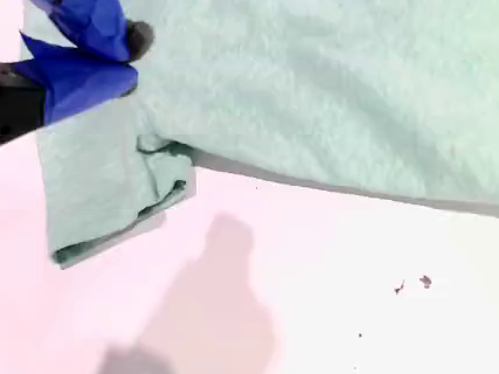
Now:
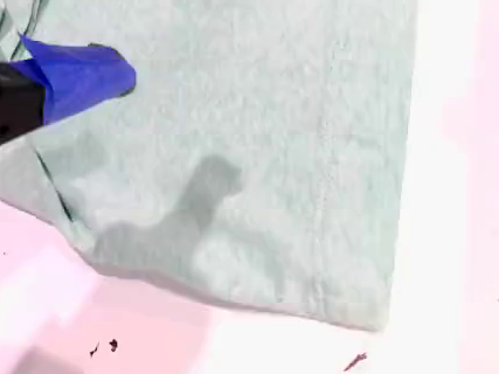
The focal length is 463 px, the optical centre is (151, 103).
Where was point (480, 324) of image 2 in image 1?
out of view
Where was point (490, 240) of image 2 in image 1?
out of view
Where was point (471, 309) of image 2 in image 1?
out of view
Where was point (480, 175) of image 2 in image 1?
out of view
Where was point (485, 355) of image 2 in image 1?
out of view
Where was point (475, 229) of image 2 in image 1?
out of view
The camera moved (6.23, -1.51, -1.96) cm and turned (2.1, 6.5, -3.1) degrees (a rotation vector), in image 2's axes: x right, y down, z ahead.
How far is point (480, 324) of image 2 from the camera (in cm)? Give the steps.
Match in image 1: out of view, so can't triangulate
Depth by eye ≈ 9.6 cm
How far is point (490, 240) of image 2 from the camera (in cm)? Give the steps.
Match in image 1: out of view, so can't triangulate
Depth by eye ≈ 9.9 cm
